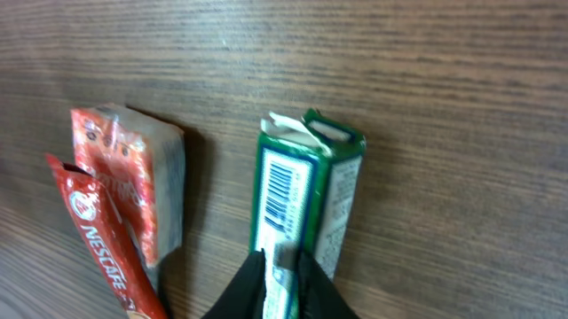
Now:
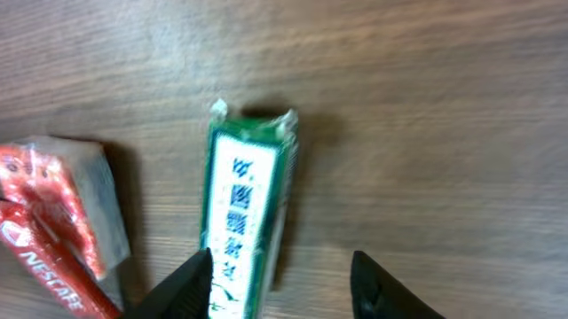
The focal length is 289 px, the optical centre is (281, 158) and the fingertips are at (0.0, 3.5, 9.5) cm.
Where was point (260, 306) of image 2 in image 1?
out of view
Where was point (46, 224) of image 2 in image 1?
[113, 202]
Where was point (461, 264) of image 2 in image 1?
out of view
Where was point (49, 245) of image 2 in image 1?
[111, 224]
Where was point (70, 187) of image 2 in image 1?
[147, 171]
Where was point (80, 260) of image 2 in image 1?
[135, 243]
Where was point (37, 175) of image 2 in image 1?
[116, 150]
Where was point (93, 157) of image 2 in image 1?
[174, 143]
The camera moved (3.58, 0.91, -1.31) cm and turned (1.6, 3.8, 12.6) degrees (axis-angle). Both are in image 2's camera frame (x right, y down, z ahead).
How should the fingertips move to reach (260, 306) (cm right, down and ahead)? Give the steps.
Match in image 1: out of view, so can't triangulate
Depth ≈ 13.0 cm
Right of the camera = (x - centre x) × depth / focal length = (260 - 281) × 13.0 / 289 = -0.9 cm
Down from the camera = (y - centre y) × depth / focal length = (306 - 158) × 13.0 / 289 = 6.7 cm
From the fingertips = (right, down, depth) - fingertips = (-0.9, 6.7, 13.0) - (0.0, 3.5, 9.5) = (-0.9, 3.2, 3.5) cm
Would the fingertips close on that exact spot? no
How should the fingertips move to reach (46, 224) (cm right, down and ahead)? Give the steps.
Match in image 1: (113, 202)
Lens distortion: small
Without the rotation = (113, 202) rotated by (-1.6, -3.8, -12.6) degrees = (101, 252)
Shift in x = 101 - 46 = 55 px
Pixels from centre = 101 - 281 = -180 px
Depth = (focal length × move right - pixels from centre × move ahead) / shift = (289 × 3.58 - (-180) × (-1.31)) / 55 = (1034.62 - 235.8) / 55 = 798.82 / 55 = 14.5 cm
Right of the camera ≈ -12.0 cm
Down from the camera ≈ 3.3 cm
From the fingertips = (right, down, depth) - fingertips = (-12.0, 3.3, 14.5) - (0.0, 3.5, 9.5) = (-12.0, -0.2, 5.0) cm
Would the fingertips close on that exact spot? no
